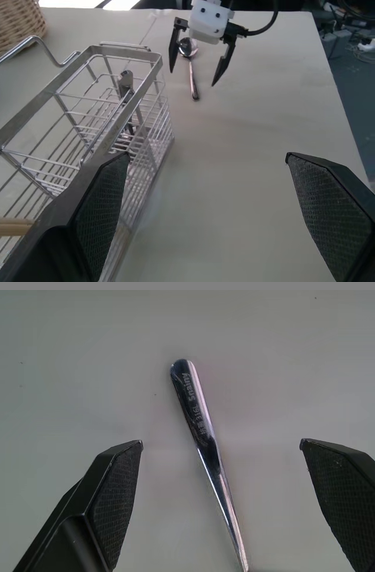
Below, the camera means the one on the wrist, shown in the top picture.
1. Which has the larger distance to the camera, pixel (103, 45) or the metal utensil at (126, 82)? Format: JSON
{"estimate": "pixel (103, 45)"}
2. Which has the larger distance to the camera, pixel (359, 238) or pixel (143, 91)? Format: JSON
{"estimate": "pixel (143, 91)"}
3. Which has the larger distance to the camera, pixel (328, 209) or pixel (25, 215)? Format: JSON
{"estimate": "pixel (25, 215)"}
